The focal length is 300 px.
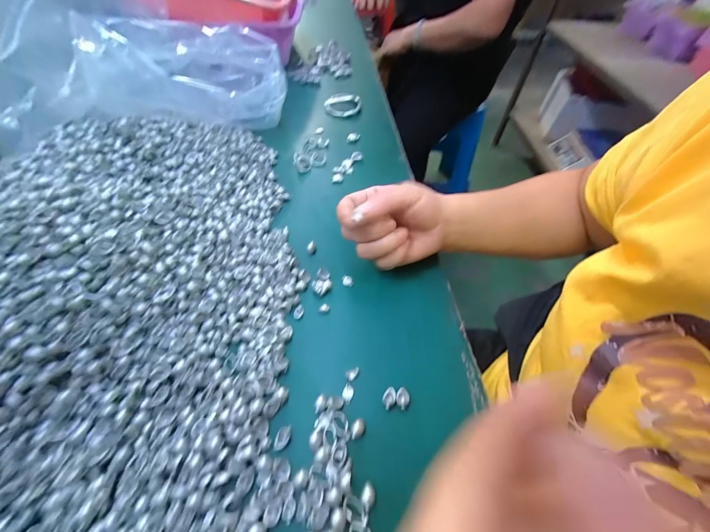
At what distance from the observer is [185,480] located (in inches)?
7.88

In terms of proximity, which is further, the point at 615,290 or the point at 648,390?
the point at 615,290

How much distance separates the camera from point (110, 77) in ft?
1.144

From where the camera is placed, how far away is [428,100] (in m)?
0.940

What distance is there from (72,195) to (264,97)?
0.882 ft

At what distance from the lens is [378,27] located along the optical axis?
2.560 ft

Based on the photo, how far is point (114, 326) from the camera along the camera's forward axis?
0.240 m

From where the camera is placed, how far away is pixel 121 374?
9.12 inches

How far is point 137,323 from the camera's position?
0.248 meters

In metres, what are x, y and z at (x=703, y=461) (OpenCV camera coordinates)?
(0.148, 0.083, 0.130)

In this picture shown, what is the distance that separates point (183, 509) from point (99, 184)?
0.279 m

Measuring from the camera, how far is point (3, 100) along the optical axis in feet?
1.052

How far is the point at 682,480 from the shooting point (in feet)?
0.447

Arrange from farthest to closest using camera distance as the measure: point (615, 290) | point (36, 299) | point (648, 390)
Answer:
point (36, 299), point (615, 290), point (648, 390)

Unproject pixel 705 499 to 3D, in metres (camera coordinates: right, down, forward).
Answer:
(0.149, 0.099, 0.129)

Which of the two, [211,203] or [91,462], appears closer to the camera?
[91,462]

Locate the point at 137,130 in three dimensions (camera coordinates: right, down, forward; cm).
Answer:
(-25.4, -15.8, 35.5)

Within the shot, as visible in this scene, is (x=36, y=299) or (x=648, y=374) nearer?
(x=648, y=374)

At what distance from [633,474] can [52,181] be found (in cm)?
45.5

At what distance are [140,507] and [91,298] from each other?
15.3cm

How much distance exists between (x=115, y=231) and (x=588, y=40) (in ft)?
5.650

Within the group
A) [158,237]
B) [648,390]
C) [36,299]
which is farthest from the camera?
[158,237]

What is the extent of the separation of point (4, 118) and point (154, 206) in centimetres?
21.5
